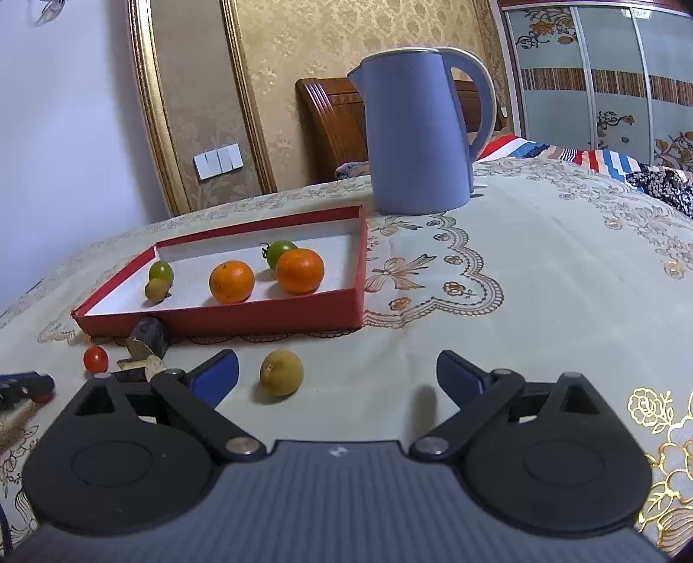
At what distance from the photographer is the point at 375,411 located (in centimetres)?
16.1

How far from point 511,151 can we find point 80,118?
6.385ft

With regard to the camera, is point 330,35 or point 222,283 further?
point 330,35

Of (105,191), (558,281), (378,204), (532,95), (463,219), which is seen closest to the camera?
(558,281)

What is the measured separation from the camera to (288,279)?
0.276 metres

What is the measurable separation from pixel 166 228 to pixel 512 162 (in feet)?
2.641

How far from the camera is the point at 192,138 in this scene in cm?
95.5

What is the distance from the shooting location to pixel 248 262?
0.373 metres

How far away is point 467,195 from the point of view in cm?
42.9

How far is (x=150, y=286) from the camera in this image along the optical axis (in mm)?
318

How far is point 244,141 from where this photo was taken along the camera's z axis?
1.077 m

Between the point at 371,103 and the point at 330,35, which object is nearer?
the point at 371,103

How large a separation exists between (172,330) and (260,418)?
0.427 ft

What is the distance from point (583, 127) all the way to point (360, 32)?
2542mm

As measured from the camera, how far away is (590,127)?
2.208 m

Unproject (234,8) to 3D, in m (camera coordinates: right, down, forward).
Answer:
(-0.386, -1.004, 0.862)

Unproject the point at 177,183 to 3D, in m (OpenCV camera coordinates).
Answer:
(-0.528, -0.303, 0.952)

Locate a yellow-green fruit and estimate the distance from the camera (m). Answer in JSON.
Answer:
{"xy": [280, 373], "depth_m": 0.179}
